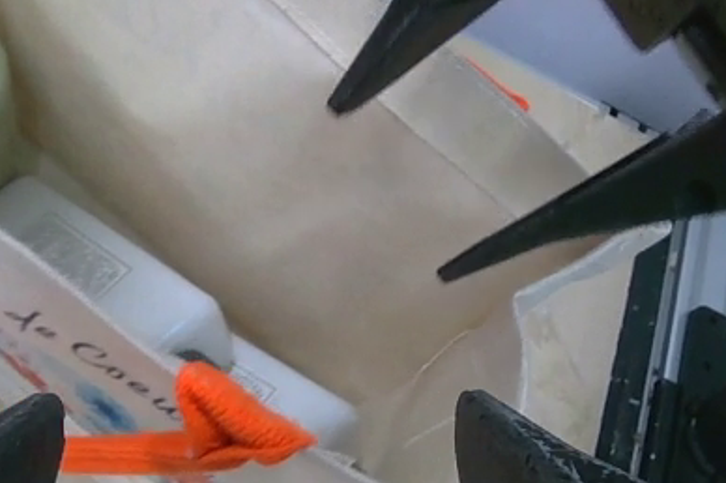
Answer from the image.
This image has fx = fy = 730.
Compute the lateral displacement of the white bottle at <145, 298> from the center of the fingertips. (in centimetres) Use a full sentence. The left/right gap between the gripper fingers and the white bottle at <145, 298> measures 6.1 cm to the left.
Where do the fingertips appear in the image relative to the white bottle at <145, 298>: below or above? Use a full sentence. The fingertips appear below the white bottle at <145, 298> in the image.
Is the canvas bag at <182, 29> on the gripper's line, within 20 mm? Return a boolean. False
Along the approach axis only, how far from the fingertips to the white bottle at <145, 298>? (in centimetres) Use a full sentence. In the pointing direction, the distance still to close between the jaws and the white bottle at <145, 298> is 14.0 cm.
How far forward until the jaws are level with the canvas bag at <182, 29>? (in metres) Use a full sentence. Moving straight along its axis, the tool tip reaches the level of the canvas bag at <182, 29> after 0.198 m.
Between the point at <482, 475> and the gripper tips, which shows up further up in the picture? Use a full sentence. In the picture, the gripper tips appear further up.
